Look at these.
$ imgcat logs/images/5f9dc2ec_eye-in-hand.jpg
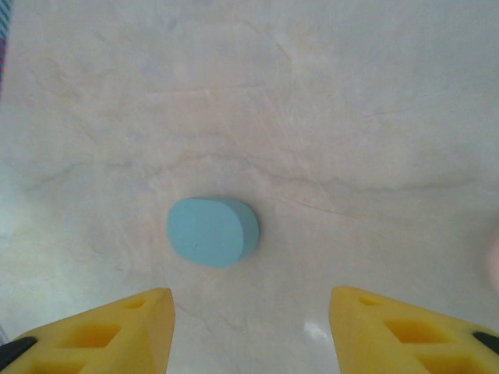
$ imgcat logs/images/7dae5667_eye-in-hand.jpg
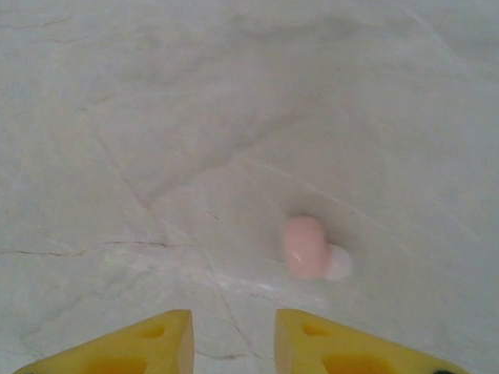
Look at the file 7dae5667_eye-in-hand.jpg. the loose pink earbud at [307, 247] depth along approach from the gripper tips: 53 mm
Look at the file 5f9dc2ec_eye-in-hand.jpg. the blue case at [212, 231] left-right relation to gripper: left
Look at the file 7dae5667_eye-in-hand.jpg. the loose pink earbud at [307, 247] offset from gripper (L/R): right 27 mm
